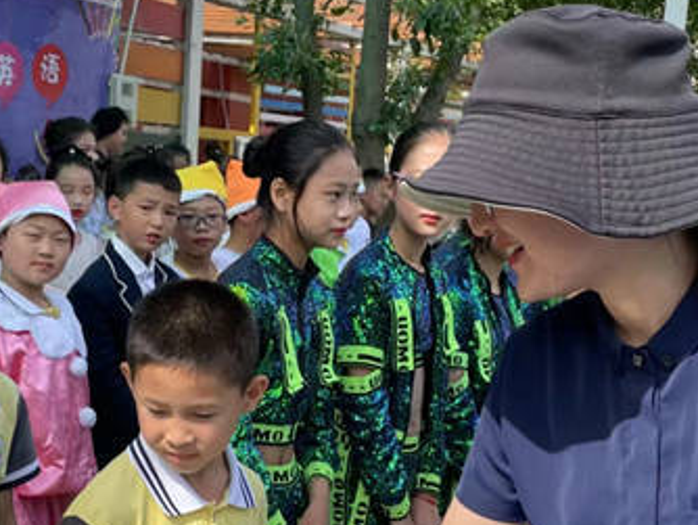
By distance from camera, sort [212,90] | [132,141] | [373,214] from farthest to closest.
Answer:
[212,90], [132,141], [373,214]

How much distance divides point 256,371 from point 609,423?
98 cm

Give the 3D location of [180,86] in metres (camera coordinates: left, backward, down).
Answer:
(1.85, -13.20, -1.90)

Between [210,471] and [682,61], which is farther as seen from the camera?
[210,471]

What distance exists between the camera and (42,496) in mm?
3052

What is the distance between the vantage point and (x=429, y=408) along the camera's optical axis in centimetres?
342

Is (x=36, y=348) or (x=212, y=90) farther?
(x=212, y=90)

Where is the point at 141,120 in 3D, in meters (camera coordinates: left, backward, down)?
(2.20, -12.71, -1.49)

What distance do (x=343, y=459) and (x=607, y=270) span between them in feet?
5.89

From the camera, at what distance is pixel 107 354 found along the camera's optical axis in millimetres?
3503

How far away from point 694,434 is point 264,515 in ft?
3.57

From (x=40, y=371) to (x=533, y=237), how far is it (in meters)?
2.07

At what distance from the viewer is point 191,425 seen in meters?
2.11

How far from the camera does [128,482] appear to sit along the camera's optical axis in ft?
6.80

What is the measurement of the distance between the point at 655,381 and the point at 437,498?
6.81 feet

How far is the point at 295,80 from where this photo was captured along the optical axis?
27.5 ft

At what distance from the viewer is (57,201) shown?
136 inches

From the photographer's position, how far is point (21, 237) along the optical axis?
3368 mm

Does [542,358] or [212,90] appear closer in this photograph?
[542,358]

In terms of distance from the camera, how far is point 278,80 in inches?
336

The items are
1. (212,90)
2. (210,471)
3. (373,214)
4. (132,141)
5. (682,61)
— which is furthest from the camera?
(212,90)

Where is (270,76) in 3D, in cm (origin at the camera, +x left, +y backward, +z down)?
(56, -858, -131)

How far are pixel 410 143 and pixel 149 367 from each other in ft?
5.03
